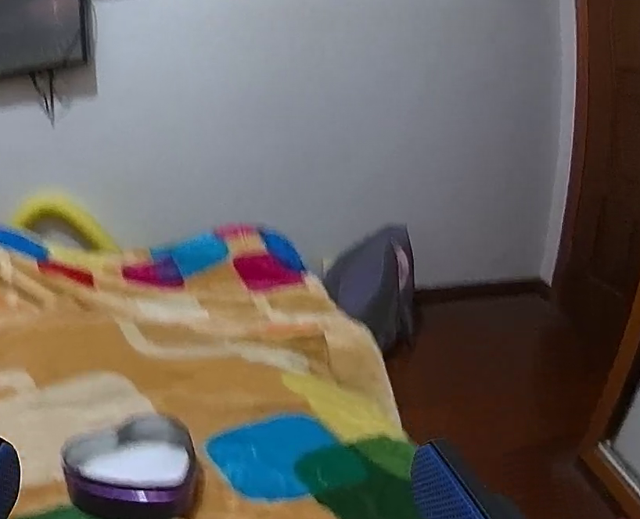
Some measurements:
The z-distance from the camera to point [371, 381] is 63 cm.
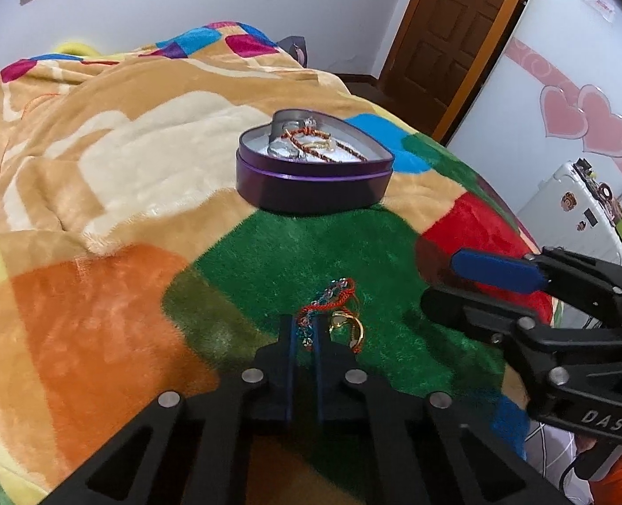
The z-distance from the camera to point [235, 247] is 14 cm.
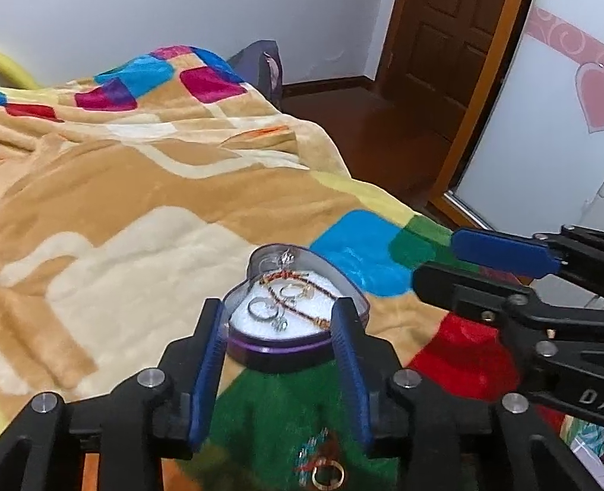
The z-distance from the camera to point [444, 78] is 171 cm.
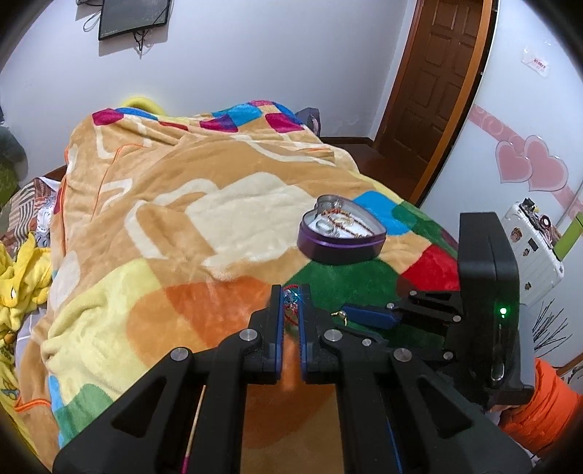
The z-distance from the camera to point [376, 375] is 6 cm.
